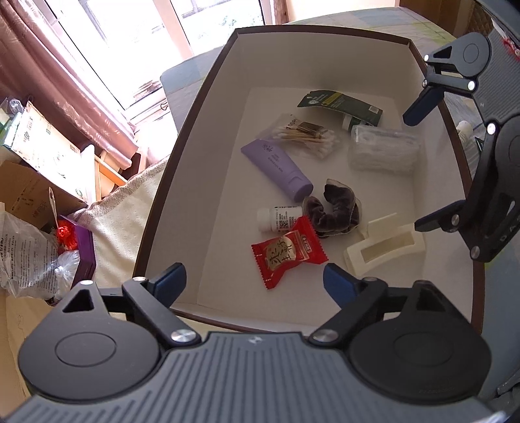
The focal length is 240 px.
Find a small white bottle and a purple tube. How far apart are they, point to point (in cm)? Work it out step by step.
Small white bottle: pixel (277, 219), depth: about 24.6 cm
Purple tube: pixel (266, 155), depth: about 29.2 cm
Gap in the image plane: about 7.7 cm
Depth gap = 29.2 - 24.6 = 4.6 cm
Straight-line distance = sqrt(gap in the image plane^2 + depth gap^2) = sqrt(7.7^2 + 4.6^2) = 9.0 cm
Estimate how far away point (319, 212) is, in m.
0.233
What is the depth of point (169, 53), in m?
1.408
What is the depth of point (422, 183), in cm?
22.8
